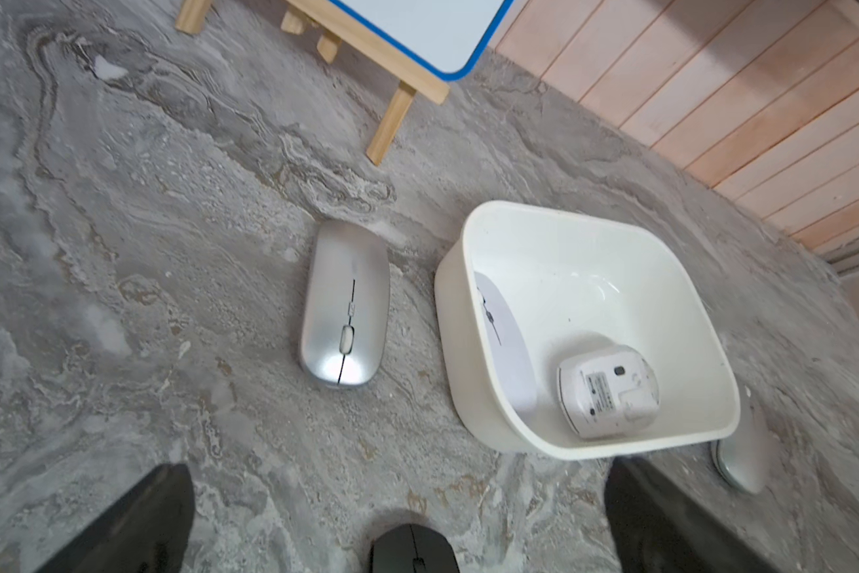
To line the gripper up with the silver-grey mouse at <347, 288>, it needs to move 0.033 m to the left.
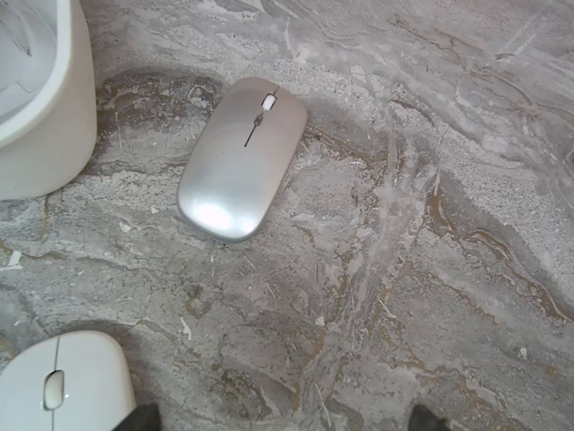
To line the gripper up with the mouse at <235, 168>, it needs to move 0.031 m to the left.
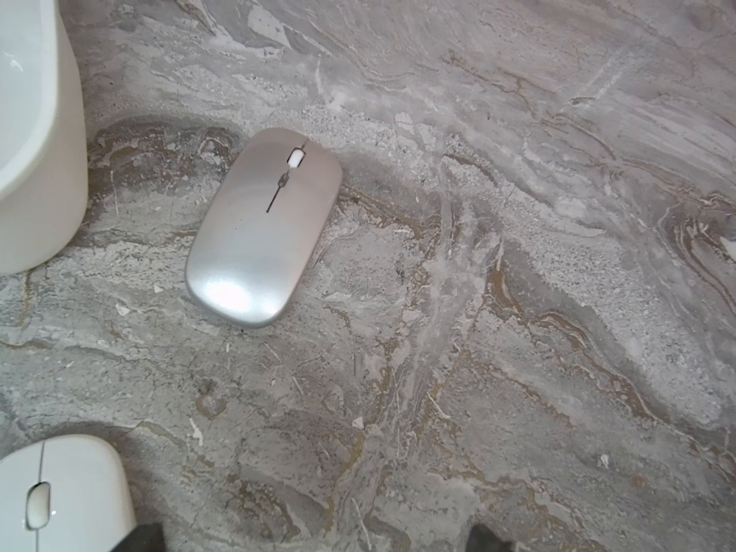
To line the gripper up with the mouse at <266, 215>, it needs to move 0.026 m to the left.
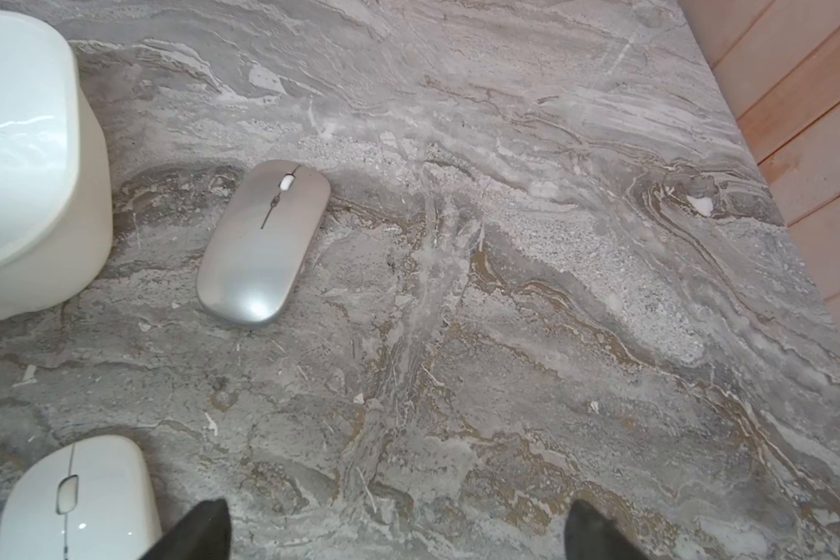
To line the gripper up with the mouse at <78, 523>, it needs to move 0.139 m to the left.
